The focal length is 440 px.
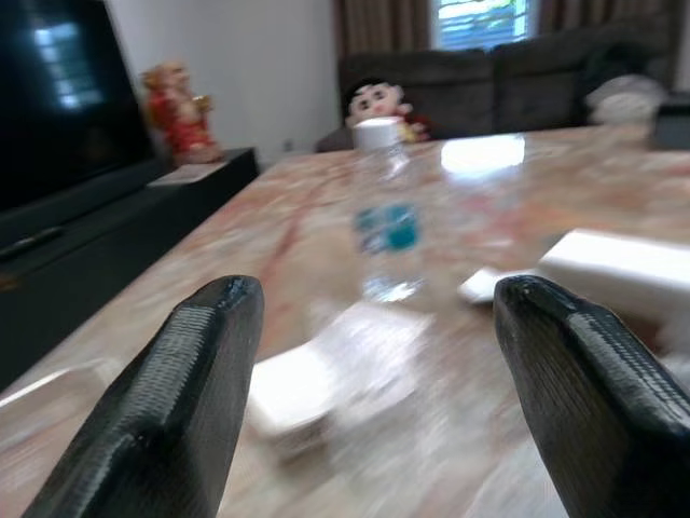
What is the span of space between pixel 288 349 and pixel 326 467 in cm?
10.6

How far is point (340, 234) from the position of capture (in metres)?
0.489

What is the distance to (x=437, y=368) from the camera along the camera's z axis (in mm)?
263

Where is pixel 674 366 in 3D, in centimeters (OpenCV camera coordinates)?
(15.2, 5.1, 20.4)

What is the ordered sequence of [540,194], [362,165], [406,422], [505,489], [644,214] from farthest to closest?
[540,194] > [644,214] > [362,165] > [406,422] > [505,489]

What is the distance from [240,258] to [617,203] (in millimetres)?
408

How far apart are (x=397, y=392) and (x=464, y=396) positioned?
0.150ft

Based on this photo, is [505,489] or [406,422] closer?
[505,489]

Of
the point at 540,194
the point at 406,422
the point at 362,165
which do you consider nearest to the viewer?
the point at 406,422

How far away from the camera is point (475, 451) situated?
206 millimetres

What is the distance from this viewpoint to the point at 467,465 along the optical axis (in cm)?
20.0

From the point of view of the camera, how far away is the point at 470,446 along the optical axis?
209 millimetres

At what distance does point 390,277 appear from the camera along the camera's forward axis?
1.096 ft

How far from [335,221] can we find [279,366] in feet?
0.936

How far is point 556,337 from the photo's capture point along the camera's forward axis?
7.2 cm

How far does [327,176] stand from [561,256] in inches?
21.61

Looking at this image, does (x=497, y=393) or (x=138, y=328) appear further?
(x=138, y=328)

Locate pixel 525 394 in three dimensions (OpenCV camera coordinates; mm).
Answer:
(35, 27, 88)

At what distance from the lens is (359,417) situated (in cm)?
21.4

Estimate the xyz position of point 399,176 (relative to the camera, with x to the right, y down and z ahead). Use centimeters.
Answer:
(3.5, -5.8, 31.0)

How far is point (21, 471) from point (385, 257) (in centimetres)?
24.7

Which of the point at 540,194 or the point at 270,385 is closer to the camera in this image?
the point at 270,385

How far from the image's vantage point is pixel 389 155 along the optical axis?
30.6 cm
